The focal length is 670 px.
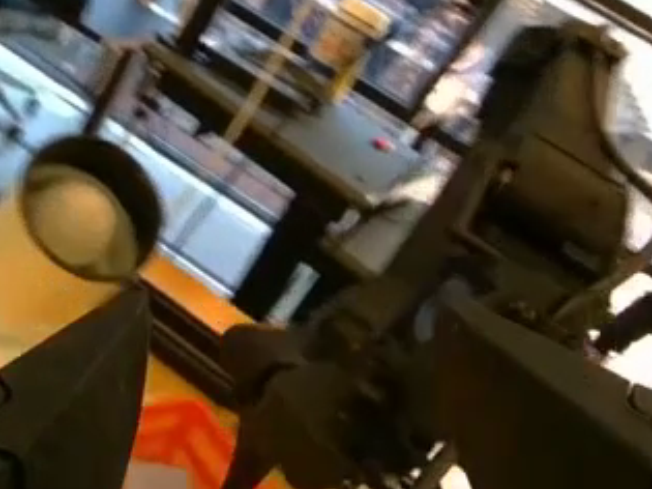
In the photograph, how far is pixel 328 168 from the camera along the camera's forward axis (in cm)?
97.9

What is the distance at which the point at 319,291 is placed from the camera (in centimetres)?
101.8

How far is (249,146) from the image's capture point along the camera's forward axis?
0.987m

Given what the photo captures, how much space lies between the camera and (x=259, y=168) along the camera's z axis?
0.995 meters

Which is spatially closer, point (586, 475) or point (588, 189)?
point (586, 475)

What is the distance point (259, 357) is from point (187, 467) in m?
0.183

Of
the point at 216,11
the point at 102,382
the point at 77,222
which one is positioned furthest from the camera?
the point at 216,11

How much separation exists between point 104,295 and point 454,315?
37.8 cm

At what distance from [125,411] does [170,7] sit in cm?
340.8

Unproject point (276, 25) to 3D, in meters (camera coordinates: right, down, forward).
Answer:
(-0.251, -1.082, 3.265)

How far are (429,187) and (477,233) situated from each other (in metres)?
0.901

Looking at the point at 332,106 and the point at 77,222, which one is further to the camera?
the point at 332,106

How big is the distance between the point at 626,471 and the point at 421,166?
1.294 metres

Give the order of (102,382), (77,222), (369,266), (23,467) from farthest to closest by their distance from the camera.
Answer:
(369,266)
(77,222)
(102,382)
(23,467)

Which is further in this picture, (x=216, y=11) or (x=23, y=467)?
(x=216, y=11)

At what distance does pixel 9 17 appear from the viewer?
92.80 inches

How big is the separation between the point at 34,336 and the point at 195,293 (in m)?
0.283

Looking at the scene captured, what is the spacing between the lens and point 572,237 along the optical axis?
335 millimetres

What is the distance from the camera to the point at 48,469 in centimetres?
6.3

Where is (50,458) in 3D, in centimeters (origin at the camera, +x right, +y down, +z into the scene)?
(-2.7, 2.1, 6.3)

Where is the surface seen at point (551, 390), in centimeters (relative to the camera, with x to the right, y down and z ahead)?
(2.4, 1.6, 7.8)

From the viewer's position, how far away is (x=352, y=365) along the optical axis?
14.02 inches

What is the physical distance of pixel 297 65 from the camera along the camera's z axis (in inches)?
51.27
